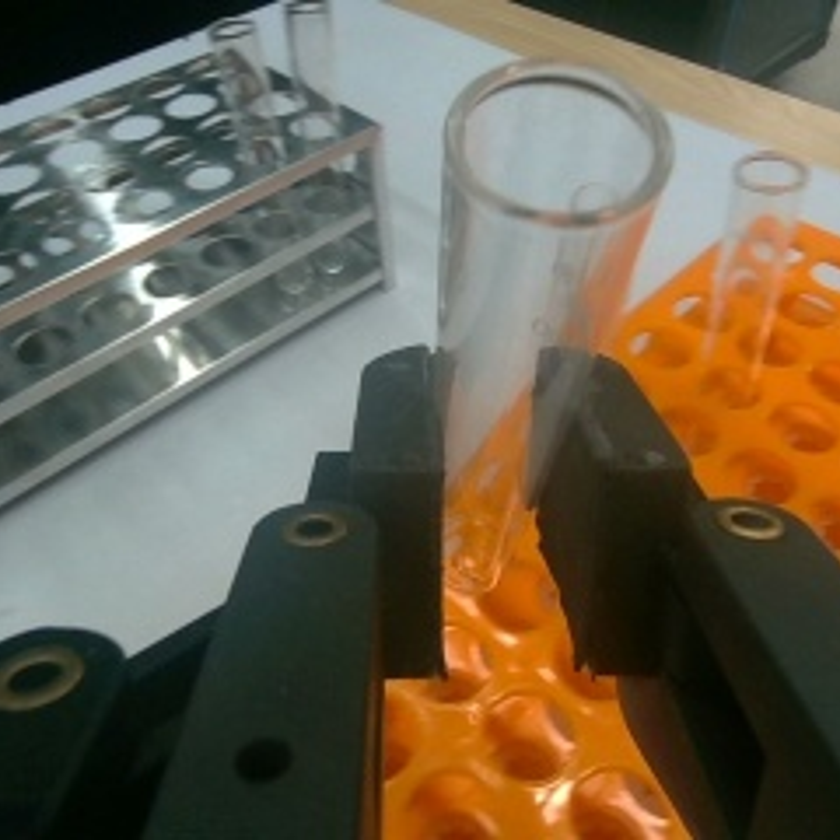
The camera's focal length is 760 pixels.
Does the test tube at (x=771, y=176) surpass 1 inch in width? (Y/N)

N

